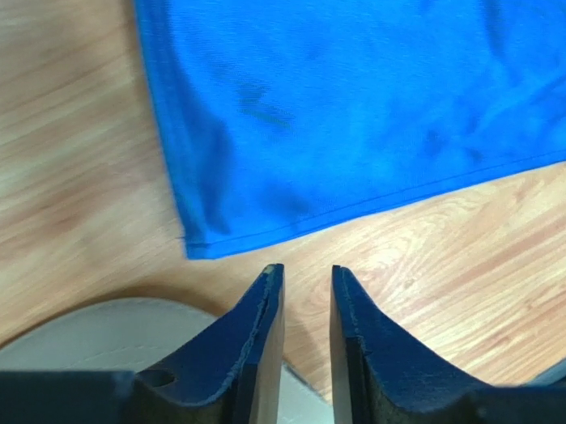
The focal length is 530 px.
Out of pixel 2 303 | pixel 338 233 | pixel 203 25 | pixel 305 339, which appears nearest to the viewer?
pixel 203 25

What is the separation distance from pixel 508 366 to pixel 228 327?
0.284m

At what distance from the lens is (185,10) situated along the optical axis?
0.159 metres

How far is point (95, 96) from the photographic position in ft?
0.537

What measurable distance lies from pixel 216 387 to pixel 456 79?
172mm

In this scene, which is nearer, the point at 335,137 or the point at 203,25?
the point at 203,25

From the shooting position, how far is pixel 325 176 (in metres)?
0.205

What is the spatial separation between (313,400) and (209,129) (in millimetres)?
123

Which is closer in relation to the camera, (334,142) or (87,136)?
(87,136)

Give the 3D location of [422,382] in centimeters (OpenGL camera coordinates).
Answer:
(1.9, -2.3, -7.1)

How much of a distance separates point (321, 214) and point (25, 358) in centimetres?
12.2

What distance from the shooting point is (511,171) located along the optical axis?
0.235 metres

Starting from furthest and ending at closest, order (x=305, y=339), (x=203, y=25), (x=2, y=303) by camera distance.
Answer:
(x=305, y=339), (x=2, y=303), (x=203, y=25)

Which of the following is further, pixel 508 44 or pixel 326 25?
pixel 508 44

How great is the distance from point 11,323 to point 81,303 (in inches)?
0.96

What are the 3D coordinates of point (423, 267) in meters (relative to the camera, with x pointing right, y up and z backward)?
(0.068, -0.027, -0.251)

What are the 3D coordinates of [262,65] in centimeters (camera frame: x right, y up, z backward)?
(-0.7, 4.9, -17.5)

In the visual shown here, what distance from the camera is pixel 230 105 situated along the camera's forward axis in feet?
0.585

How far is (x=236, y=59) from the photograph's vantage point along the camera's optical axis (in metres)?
0.171

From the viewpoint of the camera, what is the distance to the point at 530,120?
225 mm

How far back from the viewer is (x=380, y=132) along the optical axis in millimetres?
204

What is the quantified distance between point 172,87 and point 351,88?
64mm

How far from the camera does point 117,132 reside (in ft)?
0.562
